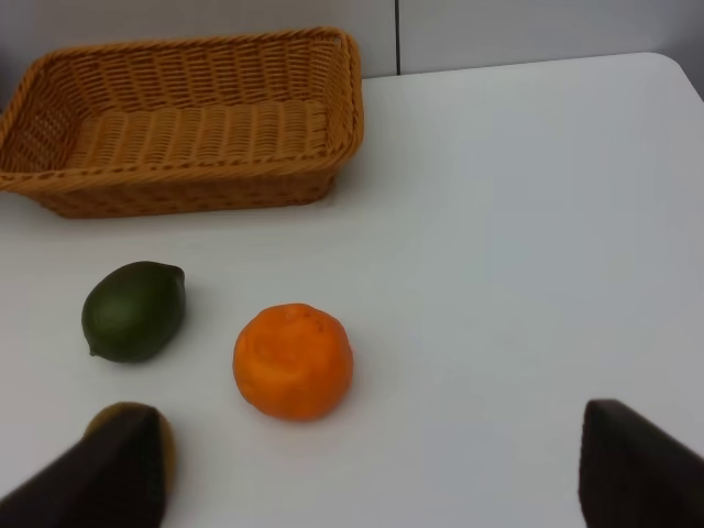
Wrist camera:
What's the range from the camera to the point at column 294, row 307?
41.2cm.

Check which of the point at column 29, row 87 and the point at column 125, row 167 is farther from the camera.
The point at column 29, row 87.

Pick the farther one: the point at column 454, row 502 or the point at column 147, row 169.
The point at column 147, row 169.

Compared with the point at column 179, row 262, is the point at column 336, row 433 farther from the camera? Return a boolean.
False

